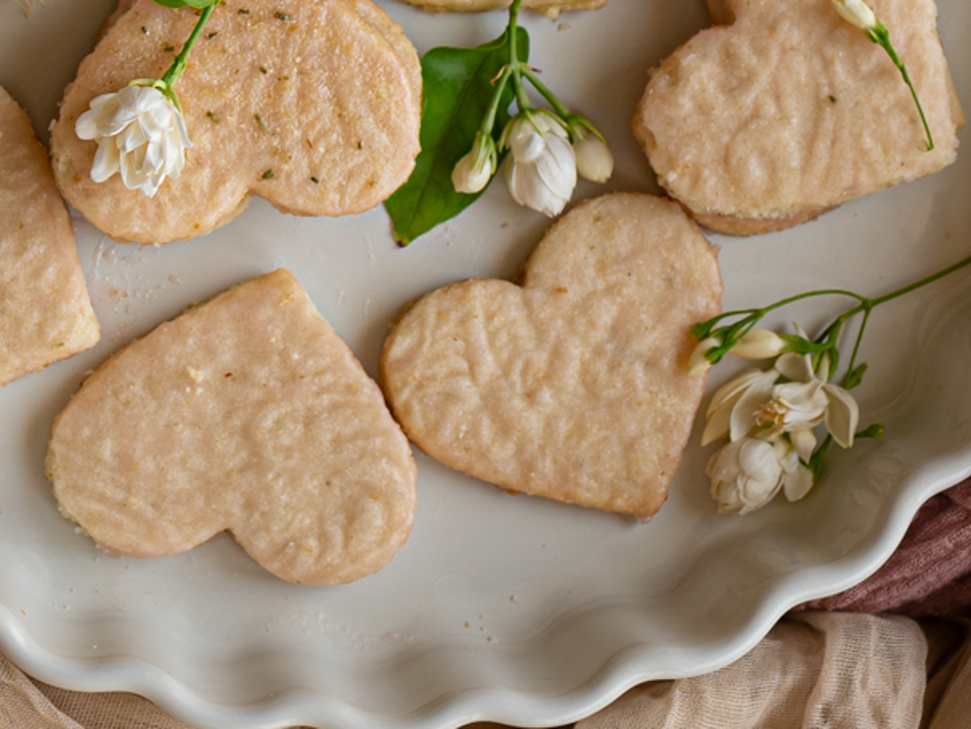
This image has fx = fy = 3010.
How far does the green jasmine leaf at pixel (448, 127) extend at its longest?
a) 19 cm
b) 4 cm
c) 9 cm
b)
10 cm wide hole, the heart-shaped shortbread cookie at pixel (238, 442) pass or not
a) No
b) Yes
b)
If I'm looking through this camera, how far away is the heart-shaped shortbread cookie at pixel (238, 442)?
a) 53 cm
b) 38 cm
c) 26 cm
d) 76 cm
a)
